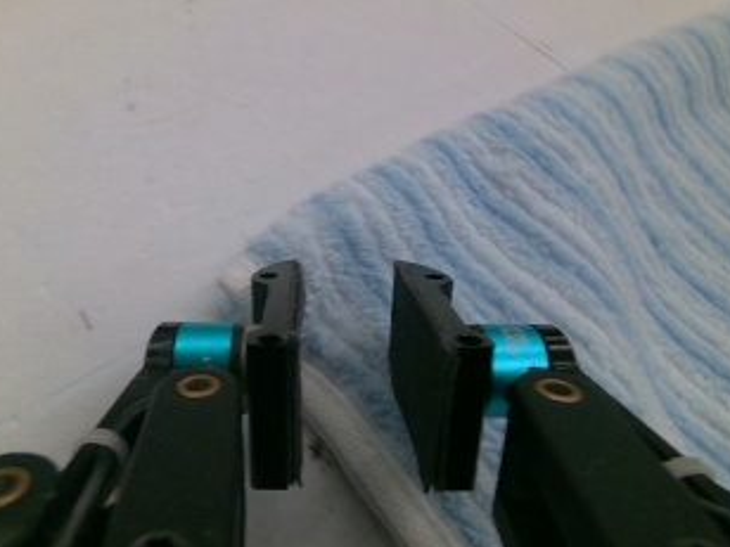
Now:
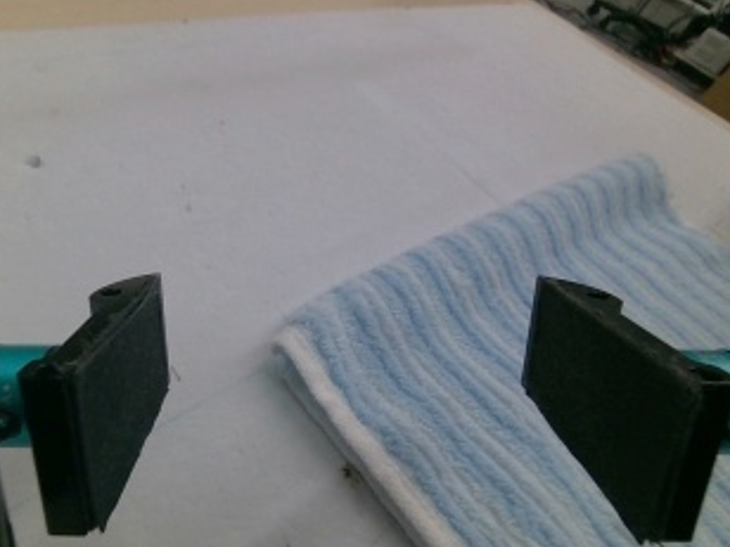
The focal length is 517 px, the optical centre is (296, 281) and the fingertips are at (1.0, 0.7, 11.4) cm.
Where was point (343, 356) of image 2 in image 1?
[318, 296]
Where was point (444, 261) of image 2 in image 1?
[477, 148]
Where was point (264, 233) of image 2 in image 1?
[229, 133]
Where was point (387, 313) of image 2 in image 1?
[390, 229]
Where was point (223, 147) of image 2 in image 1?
[187, 31]
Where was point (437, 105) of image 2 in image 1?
out of view
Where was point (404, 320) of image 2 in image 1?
[415, 238]
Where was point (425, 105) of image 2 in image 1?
out of view
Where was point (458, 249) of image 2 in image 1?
[500, 126]
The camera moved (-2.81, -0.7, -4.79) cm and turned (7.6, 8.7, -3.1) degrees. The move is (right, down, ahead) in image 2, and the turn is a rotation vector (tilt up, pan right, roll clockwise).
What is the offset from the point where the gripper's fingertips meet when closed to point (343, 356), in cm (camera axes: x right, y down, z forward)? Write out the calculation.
Match in image 1: (318, 296)
Lens distortion: small
Corrected for the turn = (318, 296) rotated by (-7.6, -8.7, 3.1) degrees = (236, 365)
Disparity in x = 236 - 343 = -107 px
Pixels from centre = 236 - 296 = -60 px
Depth = (focal length · move right - pixels from centre · move ahead) / disparity = (517 · (-2.81) - (-60) · (-4.79)) / (-107) = (-1452.77 - 287.4) / (-107) = -1740.17 / (-107) = 16.3 cm
Right of the camera = (x - centre x) · depth / focal length = (343 - 296) · 16.3 / 517 = 1.5 cm
Down from the camera = (y - centre y) · depth / focal length = (356 - 281) · 16.3 / 517 = 2.4 cm
Offset = (right, down, depth) - fingertips = (1.5, 2.4, 16.3) - (1.0, 0.7, 11.4) = (0.5, 1.7, 4.9) cm
Is that point where the fingertips would close? no
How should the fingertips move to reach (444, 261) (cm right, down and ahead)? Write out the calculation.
Match in image 1: (477, 148)
Lens distortion: small
Corrected for the turn = (477, 148) rotated by (-7.6, -8.7, 3.1) degrees = (394, 230)
Disparity in x = 394 - 444 = -50 px
Pixels from centre = 394 - 296 = 98 px
Depth = (focal length · move right - pixels from centre · move ahead) / disparity = (517 · (-2.81) - 98 · (-4.79)) / (-50) = (-1452.77 - (-469.42)) / (-50) = -983.35 / (-50) = 19.7 cm
Right of the camera = (x - centre x) · depth / focal length = (444 - 296) · 19.7 / 517 = 5.6 cm
Down from the camera = (y - centre y) · depth / focal length = (261 - 281) · 19.7 / 517 = -0.8 cm
Offset = (right, down, depth) - fingertips = (5.6, -0.8, 19.7) - (1.0, 0.7, 11.4) = (4.6, -1.5, 8.3) cm
Is that point where the fingertips would close? no
